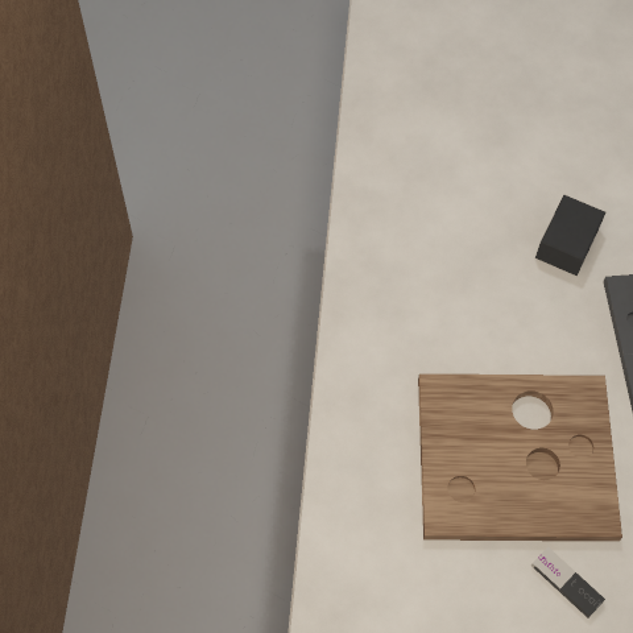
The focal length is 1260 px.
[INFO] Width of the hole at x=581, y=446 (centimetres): 2 cm
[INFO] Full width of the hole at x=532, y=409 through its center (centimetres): 4 cm
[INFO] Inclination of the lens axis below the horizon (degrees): 63 deg
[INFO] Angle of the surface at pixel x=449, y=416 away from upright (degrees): 90 deg
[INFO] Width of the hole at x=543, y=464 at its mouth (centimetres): 3 cm
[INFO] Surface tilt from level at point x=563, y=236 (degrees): 0 deg
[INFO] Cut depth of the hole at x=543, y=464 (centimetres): 1 cm
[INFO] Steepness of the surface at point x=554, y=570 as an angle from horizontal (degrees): 1 deg
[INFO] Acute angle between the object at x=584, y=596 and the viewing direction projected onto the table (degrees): 46 deg
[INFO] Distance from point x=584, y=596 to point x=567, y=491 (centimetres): 9 cm
